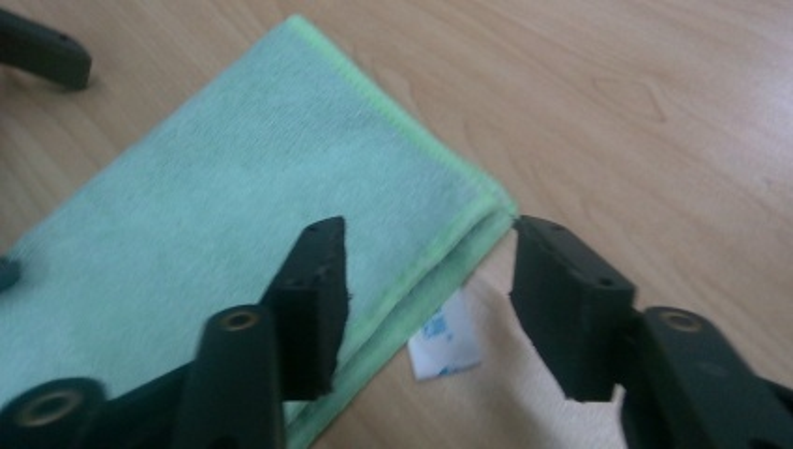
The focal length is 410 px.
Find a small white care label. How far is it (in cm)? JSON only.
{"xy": [442, 347], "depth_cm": 12.5}
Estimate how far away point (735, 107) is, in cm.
15.4
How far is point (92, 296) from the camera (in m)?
0.137
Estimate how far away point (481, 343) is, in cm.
12.5
